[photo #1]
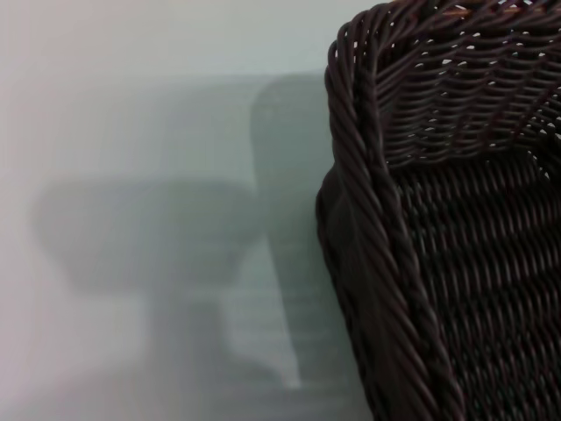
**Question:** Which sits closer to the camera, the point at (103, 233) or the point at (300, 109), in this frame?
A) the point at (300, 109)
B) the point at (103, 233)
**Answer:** B

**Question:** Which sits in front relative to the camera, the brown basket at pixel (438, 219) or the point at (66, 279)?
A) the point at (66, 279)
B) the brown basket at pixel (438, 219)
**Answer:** A

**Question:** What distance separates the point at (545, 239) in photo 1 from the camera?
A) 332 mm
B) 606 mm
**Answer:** A

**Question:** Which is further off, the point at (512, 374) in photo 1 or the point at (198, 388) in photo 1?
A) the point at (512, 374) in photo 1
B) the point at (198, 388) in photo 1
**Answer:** A

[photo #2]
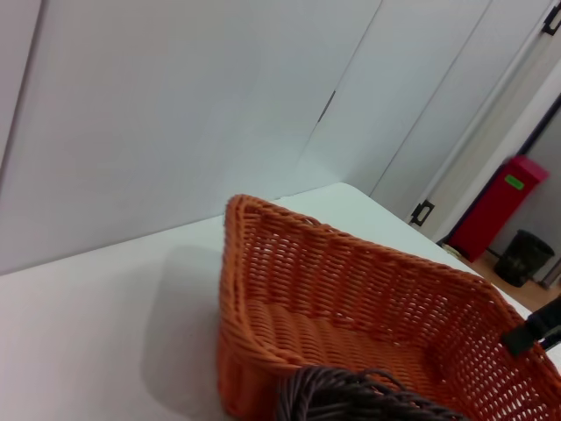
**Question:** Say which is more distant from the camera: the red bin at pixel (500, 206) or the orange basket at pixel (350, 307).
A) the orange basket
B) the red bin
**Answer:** B

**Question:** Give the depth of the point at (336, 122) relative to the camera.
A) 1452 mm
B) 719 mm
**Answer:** B

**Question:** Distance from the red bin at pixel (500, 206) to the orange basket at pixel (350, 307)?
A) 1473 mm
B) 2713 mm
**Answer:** B

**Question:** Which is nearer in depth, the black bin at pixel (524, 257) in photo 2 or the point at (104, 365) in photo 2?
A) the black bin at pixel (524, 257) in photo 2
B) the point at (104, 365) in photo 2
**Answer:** B

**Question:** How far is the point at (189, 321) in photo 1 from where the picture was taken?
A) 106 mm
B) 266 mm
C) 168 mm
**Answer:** B

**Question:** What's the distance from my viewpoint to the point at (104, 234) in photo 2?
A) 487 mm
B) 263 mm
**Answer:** A

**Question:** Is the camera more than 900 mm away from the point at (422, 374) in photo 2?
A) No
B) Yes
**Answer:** A

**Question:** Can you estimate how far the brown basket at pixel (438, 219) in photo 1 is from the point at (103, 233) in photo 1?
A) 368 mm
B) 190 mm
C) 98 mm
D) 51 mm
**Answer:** B

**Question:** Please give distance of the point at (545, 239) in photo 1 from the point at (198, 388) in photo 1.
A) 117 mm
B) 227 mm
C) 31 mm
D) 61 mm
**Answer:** B

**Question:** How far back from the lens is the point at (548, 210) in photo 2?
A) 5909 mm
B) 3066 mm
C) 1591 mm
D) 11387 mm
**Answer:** B

